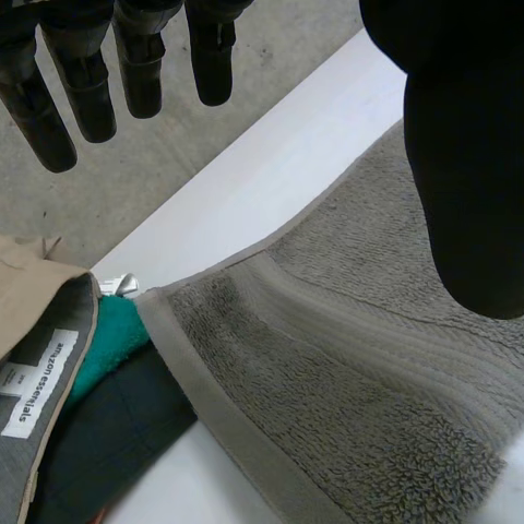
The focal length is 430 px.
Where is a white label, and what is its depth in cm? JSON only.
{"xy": [42, 382], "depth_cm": 24.7}
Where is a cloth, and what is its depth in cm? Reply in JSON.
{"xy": [131, 417], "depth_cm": 24.0}
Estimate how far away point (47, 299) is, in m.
0.252
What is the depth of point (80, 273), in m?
0.266
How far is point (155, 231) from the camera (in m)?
0.579
